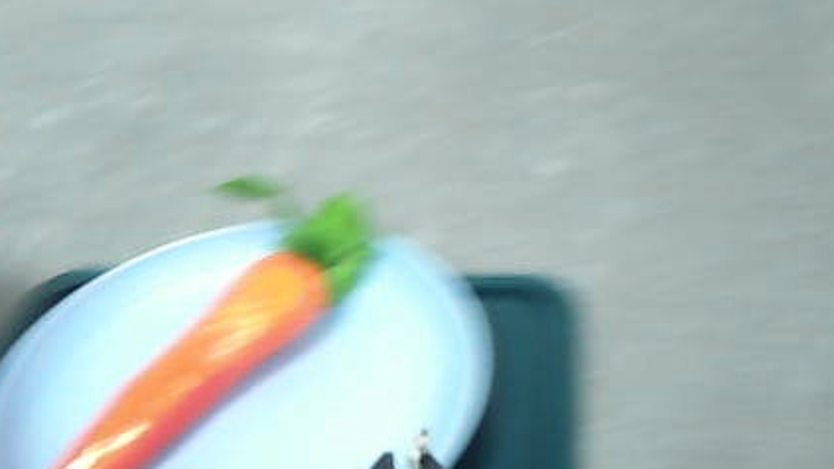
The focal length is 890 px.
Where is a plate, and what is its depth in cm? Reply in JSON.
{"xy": [395, 365], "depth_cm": 38.0}
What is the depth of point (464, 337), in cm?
36.0
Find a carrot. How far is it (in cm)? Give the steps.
Position in the image: (290, 286)
Opposite edges: (174, 341), (226, 395)
Size in pixels = √((226 - 174)² + (395 - 341)²) = 75 px
True size ≈ 3.0 cm
Distance from the camera = focal length · true size / size in pixels = 890 · 3.0 / 75 = 35.6 cm
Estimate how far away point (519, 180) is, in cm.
48.8
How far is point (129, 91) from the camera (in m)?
0.61
